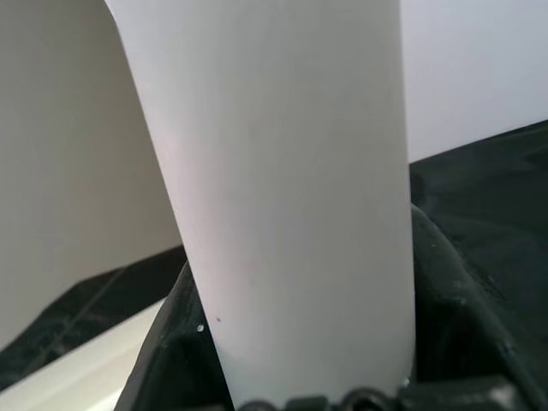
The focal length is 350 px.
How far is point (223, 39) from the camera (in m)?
0.05
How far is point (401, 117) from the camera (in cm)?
6.1
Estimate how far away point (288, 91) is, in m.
0.05
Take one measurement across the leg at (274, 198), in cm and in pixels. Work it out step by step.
Real span ≈ 4.3 cm
Edges: (171, 204), (409, 191)
Span in pixels = sqrt((409 - 171)^2 + (204 - 191)^2) = 238 px
